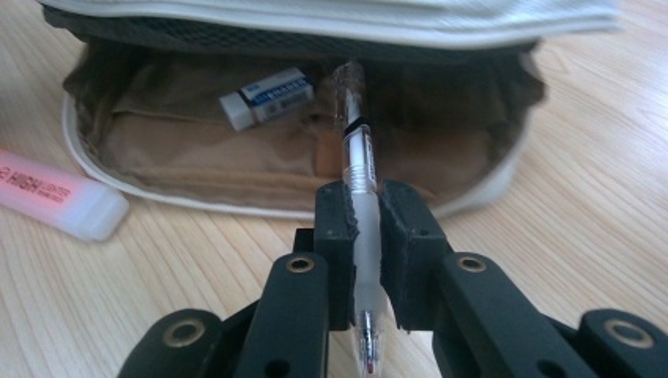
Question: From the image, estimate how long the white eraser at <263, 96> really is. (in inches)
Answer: About 1.8 in.

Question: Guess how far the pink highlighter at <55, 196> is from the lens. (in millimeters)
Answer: About 151 mm.

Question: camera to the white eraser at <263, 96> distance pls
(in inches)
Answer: About 6.8 in.

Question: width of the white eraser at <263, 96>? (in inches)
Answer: About 0.8 in.

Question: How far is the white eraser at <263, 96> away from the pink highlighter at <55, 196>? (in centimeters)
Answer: About 10.4 cm.

